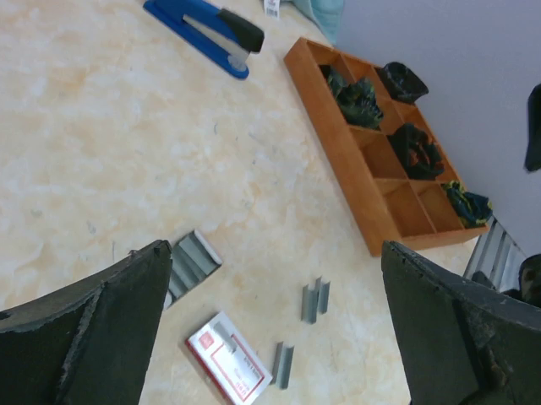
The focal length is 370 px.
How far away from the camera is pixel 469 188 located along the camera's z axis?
754 mm

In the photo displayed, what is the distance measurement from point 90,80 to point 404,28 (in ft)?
2.018

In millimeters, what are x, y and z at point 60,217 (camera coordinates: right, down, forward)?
(-158, 11, 275)

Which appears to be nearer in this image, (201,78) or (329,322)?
(329,322)

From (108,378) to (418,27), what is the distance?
793 millimetres

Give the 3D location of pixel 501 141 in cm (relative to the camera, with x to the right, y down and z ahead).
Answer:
(44.3, -11.7, 68.8)

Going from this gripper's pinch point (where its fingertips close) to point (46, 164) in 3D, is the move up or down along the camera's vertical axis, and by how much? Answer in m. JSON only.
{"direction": "up", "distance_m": 0.049}

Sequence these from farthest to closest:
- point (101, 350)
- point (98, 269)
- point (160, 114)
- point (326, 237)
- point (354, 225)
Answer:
point (354, 225), point (326, 237), point (160, 114), point (98, 269), point (101, 350)

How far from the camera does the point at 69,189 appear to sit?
28.9cm

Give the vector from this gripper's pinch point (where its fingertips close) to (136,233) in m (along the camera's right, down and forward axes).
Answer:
(-0.112, 0.006, 0.153)

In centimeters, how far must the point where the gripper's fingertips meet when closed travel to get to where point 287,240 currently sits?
24.4

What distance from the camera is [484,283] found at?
0.566 m

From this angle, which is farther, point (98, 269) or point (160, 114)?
point (160, 114)

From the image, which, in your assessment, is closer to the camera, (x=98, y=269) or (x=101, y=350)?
(x=101, y=350)

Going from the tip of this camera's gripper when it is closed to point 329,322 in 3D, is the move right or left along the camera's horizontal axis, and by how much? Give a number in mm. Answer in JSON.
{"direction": "right", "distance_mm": 58}

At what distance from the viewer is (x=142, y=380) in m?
0.120

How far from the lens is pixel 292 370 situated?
1.044 feet

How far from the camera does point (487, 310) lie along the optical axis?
0.079m

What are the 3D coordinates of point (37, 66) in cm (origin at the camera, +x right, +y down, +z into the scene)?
(-21.1, -12.4, 33.0)

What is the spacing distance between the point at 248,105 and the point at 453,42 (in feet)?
1.501

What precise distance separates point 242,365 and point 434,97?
0.664 metres

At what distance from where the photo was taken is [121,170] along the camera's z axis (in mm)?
323

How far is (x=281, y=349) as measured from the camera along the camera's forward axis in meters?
0.317

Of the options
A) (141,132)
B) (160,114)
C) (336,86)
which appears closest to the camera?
(141,132)

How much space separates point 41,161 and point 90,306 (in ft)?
0.825

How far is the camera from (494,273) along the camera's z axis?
625mm

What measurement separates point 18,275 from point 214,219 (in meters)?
0.162
